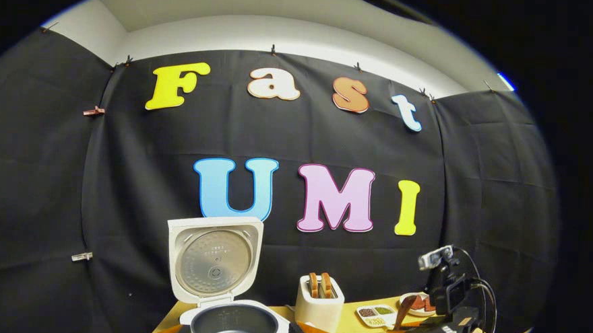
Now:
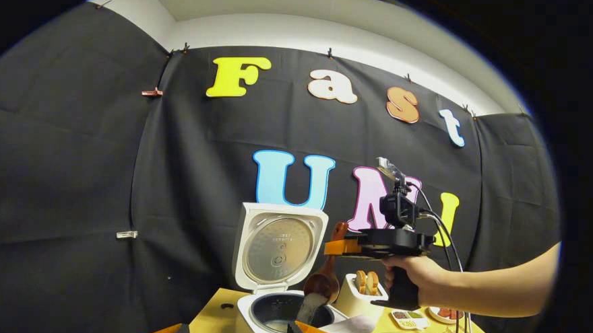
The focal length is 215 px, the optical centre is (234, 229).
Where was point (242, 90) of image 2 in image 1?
[181, 99]
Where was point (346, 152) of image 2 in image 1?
[289, 151]
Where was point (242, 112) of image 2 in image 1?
[181, 122]
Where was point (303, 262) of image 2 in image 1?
[245, 271]
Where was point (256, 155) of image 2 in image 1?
[196, 164]
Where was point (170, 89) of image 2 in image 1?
[111, 105]
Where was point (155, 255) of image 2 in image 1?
[113, 274]
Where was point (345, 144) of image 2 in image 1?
[288, 143]
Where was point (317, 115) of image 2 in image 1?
[258, 116]
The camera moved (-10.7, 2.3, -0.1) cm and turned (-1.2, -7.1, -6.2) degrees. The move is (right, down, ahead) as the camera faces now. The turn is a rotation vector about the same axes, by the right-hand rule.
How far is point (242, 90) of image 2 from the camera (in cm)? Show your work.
Same point in image 1: (181, 99)
Lens distortion: too large to triangulate
Depth ≈ 76.5 cm
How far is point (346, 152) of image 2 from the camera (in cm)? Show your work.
Same point in image 1: (289, 151)
Lens distortion: too large to triangulate
Depth ≈ 74.9 cm
